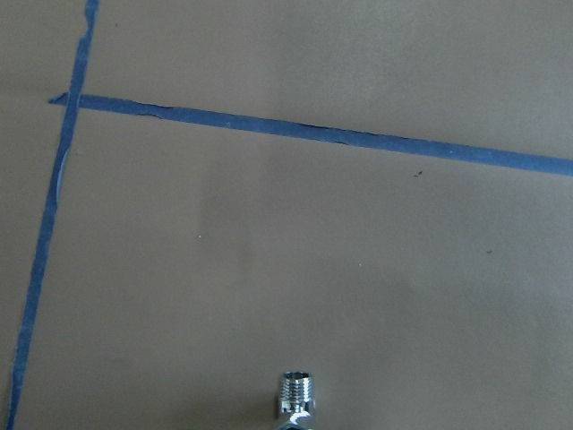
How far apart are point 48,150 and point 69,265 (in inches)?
3.24

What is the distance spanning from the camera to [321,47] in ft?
0.922

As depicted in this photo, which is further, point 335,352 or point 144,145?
point 144,145

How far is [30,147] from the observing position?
29.2 centimetres

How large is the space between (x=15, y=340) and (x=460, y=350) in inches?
11.62

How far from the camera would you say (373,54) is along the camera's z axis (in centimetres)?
27.8

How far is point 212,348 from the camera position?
270 millimetres

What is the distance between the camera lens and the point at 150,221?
281 millimetres

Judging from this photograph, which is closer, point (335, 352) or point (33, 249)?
point (335, 352)

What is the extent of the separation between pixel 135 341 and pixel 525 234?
0.262 m

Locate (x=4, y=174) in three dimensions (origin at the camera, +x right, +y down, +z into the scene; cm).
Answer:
(-20.1, -2.8, 29.3)

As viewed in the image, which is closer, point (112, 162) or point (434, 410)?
point (434, 410)

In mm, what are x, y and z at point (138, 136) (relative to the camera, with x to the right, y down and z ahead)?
(-103, -53, 286)

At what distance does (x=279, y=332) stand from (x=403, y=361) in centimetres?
8.0

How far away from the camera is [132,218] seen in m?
0.282

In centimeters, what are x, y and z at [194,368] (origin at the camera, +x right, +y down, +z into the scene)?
(-6.1, 10.1, 27.0)

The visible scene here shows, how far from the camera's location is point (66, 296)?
0.924 feet

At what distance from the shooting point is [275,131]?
27.8 cm

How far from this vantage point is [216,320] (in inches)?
10.70

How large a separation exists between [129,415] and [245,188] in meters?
0.167

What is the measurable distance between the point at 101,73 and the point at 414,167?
0.744 ft
